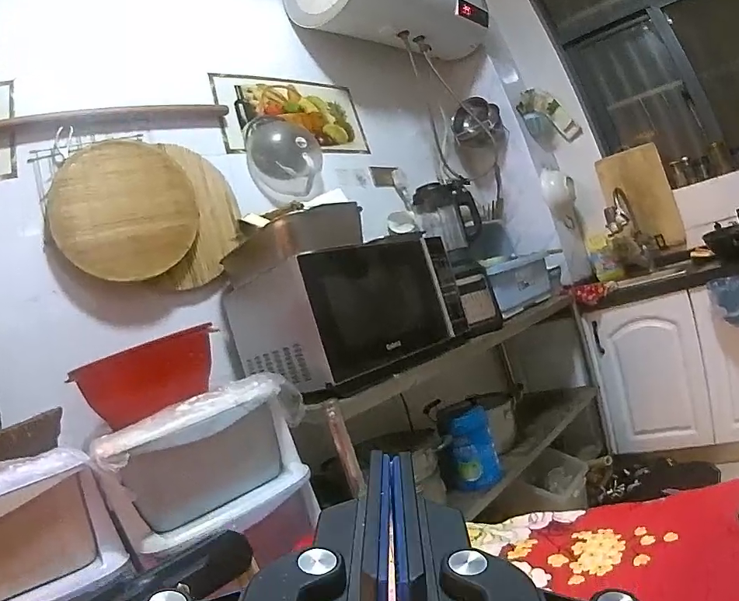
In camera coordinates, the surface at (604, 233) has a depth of 2.0m.
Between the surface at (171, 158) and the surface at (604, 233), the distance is 1.8m.
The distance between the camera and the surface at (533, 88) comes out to 2.1m.
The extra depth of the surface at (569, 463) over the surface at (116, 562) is 0.8m.
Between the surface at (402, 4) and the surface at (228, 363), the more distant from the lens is the surface at (402, 4).
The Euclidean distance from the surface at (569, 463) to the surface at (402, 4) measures 1.7m.
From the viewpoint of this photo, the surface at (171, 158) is 1.1m away.
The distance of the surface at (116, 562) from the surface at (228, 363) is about 0.6m.
